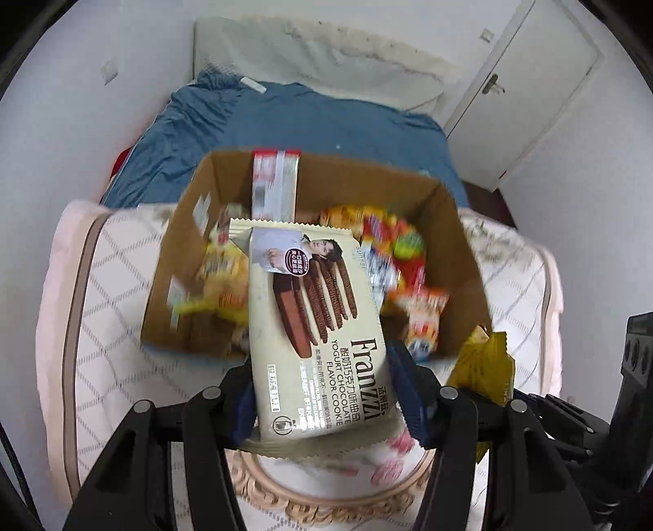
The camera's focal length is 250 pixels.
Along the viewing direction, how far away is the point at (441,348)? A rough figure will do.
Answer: Approx. 0.30 m
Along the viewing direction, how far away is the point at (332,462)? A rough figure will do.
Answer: Approx. 0.24 m
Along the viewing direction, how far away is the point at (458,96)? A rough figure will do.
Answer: Approx. 1.16 m
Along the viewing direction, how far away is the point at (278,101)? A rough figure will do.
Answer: Approx. 1.02 m
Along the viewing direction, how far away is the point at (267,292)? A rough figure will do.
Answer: Approx. 0.10 m
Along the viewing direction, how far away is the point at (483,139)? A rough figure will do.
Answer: Approx. 1.47 m
